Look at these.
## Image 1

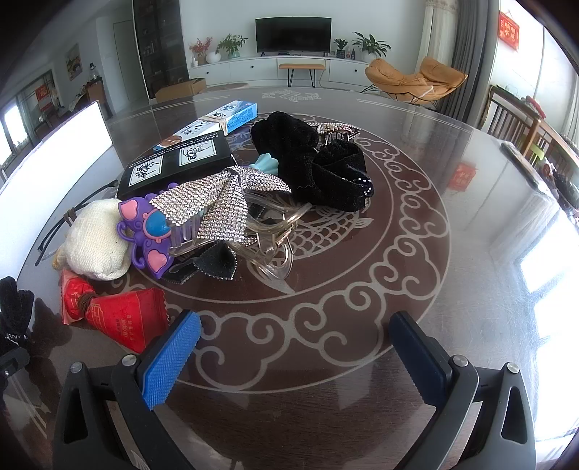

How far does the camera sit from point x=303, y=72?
It's about 194.1 cm away.
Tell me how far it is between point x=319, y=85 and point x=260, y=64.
75.4 cm
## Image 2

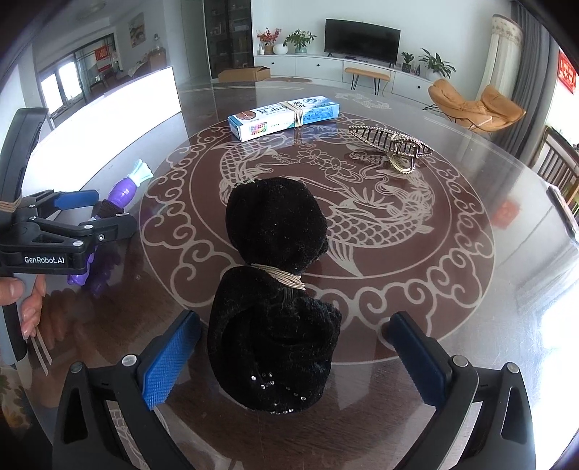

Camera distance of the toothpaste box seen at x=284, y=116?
22.7 cm or so.
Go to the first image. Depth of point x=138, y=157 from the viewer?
Somewhere near 23.1 cm.
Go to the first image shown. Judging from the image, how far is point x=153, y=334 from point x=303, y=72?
~276.3 cm
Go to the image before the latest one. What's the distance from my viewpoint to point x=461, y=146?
Roughly 26.6 cm.
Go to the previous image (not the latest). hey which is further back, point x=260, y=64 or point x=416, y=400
Point x=260, y=64 is deeper.
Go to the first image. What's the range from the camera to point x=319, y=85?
205.5 cm or so.
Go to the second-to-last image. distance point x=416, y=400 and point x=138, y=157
I'd say 37.5 cm.
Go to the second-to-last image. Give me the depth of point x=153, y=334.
I'd estimate 9.0 cm.
